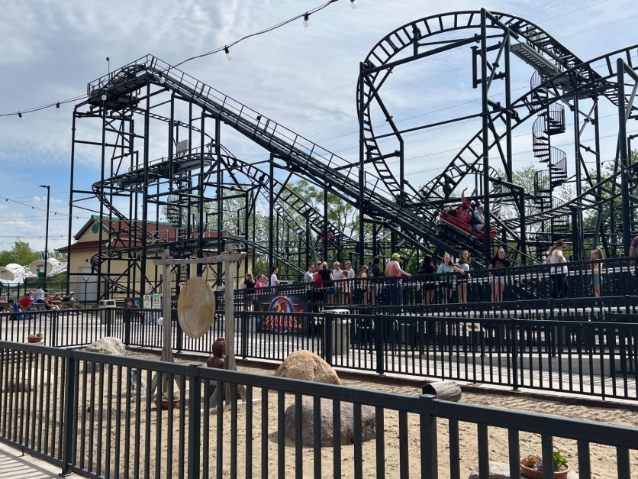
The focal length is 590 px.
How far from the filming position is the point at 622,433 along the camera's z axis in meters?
2.25

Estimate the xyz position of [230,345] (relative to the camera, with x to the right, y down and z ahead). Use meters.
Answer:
(-1.32, 1.57, 8.73)

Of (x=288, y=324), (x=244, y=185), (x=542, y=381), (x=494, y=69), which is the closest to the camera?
(x=542, y=381)

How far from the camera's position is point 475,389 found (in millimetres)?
8795

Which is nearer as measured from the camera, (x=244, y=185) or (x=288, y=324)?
(x=288, y=324)

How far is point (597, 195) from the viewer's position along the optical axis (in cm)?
2308

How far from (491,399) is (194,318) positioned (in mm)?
4688

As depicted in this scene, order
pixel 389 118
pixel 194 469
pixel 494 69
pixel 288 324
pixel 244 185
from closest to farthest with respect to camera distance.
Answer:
pixel 194 469 → pixel 288 324 → pixel 494 69 → pixel 389 118 → pixel 244 185

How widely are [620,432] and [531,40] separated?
24189 mm

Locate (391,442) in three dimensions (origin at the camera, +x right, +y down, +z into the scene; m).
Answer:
(0.77, 2.18, 6.36)

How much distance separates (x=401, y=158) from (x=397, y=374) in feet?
58.4

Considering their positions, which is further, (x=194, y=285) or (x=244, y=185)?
(x=244, y=185)

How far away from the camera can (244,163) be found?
33376mm

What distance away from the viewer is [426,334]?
9947 millimetres

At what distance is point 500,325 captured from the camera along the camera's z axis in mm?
9587

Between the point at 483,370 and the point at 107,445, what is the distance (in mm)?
6003

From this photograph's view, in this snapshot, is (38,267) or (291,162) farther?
(38,267)

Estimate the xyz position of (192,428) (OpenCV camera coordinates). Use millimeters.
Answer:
(-875, 1304, 4085)

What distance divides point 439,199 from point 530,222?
13.1 feet

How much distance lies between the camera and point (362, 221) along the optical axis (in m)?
24.4

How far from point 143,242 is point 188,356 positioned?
1928 centimetres

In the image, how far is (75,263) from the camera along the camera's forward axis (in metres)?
57.4

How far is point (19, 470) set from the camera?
5.28m
